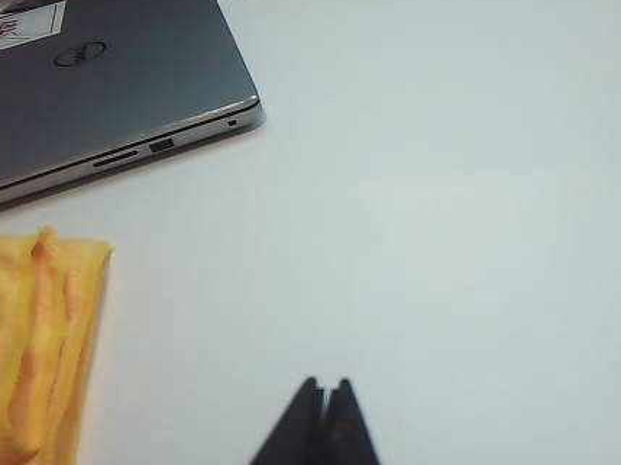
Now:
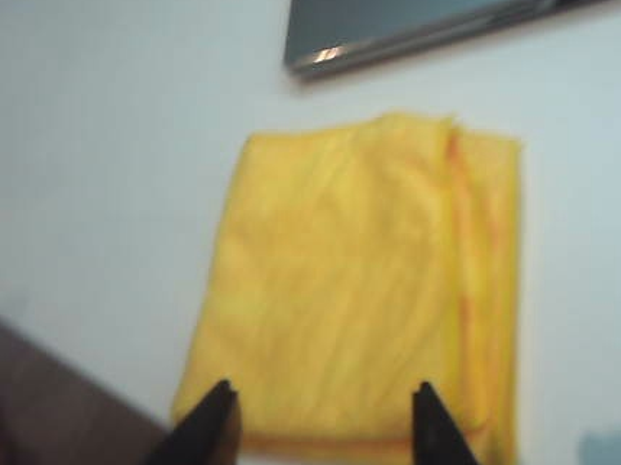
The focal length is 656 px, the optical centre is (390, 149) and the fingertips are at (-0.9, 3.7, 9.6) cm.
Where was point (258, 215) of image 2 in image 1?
out of view
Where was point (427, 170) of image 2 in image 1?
[9, 268]
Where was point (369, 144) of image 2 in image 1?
out of view
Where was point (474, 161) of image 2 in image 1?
[58, 256]
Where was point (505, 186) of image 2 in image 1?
[87, 270]
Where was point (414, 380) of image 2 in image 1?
out of view
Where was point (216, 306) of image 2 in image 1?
out of view
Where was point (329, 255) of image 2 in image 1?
out of view
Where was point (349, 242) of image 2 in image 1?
out of view
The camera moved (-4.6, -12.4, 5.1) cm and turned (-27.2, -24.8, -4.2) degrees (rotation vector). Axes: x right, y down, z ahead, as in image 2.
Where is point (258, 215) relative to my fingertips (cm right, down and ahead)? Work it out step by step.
In image 1: out of view, so can't triangulate
Estimated depth ≈ 33.0 cm
Right of the camera = (x - centre x) × depth / focal length = (258 - 390) × 33.0 / 656 = -6.6 cm
Down from the camera = (y - centre y) × depth / focal length = (215 - 149) × 33.0 / 656 = 3.3 cm
Offset = (right, down, depth) - fingertips = (-6.6, 3.3, 33.0) - (-0.9, 3.7, 9.6) = (-5.7, -0.4, 23.4) cm
If I closed now, would that point be between the fingertips? no
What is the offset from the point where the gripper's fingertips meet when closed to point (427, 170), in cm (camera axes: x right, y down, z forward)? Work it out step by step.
In image 1: (9, 268)
Lens distortion: small
With the camera's turn undone = (9, 268) rotated by (27.2, 24.8, 4.2) degrees = (330, -66)
Parallax in y = -66 - 170 = -236 px
Pixels from centre = -66 - 149 = -215 px
Depth = (focal length × move down - pixels from centre × move ahead) / parallax = (656 × (-12.4) - (-215) × 5.1) / (-236) = (-8134.4 - (-1096.5)) / (-236) = -7037.9 / (-236) = 29.8 cm
Right of the camera = (x - centre x) × depth / focal length = (427 - 390) × 29.8 / 656 = 1.7 cm
Down from the camera = (y - centre y) × depth / focal length = (170 - 149) × 29.8 / 656 = 1.0 cm
Offset = (right, down, depth) - fingertips = (1.7, 1.0, 29.8) - (-0.9, 3.7, 9.6) = (2.6, -2.7, 20.2) cm
If I closed now, would that point be between the fingertips? no
